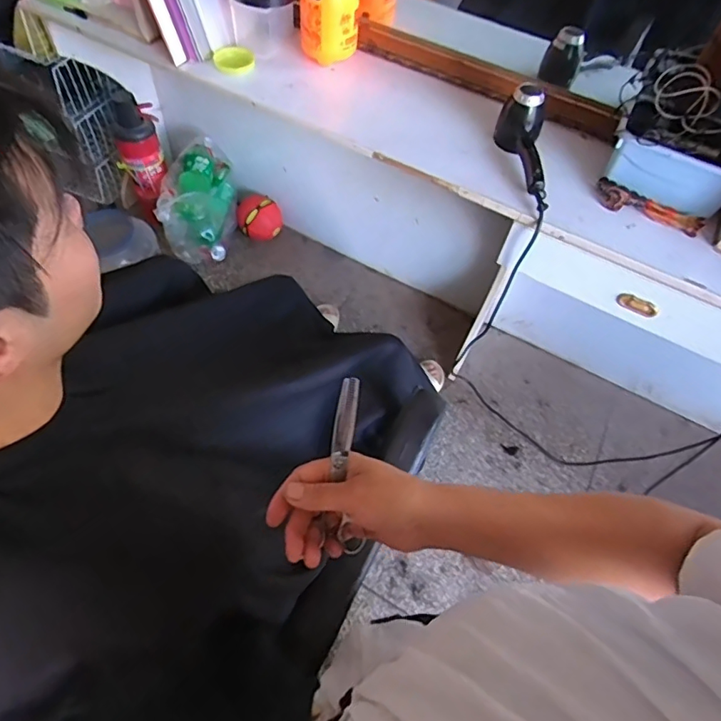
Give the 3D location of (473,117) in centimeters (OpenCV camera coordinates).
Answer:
(24.4, -52.4, 104.8)

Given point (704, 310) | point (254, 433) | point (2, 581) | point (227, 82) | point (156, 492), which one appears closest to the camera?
point (2, 581)

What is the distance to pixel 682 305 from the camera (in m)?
0.90

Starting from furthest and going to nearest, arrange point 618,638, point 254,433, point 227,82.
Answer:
point 227,82
point 254,433
point 618,638

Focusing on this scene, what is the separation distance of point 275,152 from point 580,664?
64.94 inches

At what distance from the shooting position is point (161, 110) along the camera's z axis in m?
1.73

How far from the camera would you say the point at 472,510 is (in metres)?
0.39

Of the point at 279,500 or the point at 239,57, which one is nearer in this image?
the point at 279,500

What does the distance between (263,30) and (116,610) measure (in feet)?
3.81

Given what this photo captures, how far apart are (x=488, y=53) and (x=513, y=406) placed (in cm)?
105.4

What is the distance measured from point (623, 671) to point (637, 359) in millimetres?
1460

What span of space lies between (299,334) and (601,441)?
99.5 cm

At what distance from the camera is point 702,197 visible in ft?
2.86

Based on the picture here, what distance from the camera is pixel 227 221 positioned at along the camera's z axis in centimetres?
170.3

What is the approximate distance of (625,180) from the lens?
946 millimetres

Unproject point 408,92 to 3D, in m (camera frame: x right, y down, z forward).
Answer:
(0.110, -0.608, 1.098)

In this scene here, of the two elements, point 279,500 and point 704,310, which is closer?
point 279,500

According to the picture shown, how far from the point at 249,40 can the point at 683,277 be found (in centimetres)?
104.3

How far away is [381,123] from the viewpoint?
1148mm

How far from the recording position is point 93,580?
41.2 centimetres

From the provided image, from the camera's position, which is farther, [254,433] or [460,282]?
[460,282]

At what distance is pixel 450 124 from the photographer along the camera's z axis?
1.07 metres

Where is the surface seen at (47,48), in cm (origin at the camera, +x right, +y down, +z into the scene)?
(-86.2, -86.0, 133.0)
